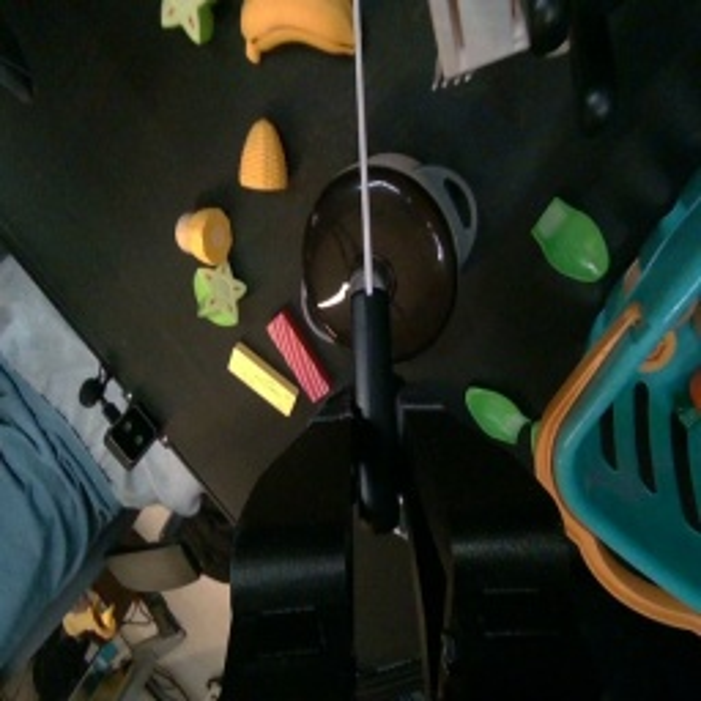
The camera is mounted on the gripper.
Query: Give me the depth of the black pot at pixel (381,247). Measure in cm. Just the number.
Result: 28.7
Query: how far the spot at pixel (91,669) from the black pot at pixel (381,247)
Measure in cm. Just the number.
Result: 250.4
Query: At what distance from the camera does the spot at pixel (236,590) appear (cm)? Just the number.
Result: 7.1
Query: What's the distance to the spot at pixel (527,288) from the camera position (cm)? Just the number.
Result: 33.2
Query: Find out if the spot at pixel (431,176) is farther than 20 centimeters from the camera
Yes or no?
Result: yes
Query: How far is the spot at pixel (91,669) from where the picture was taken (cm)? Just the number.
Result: 206.1
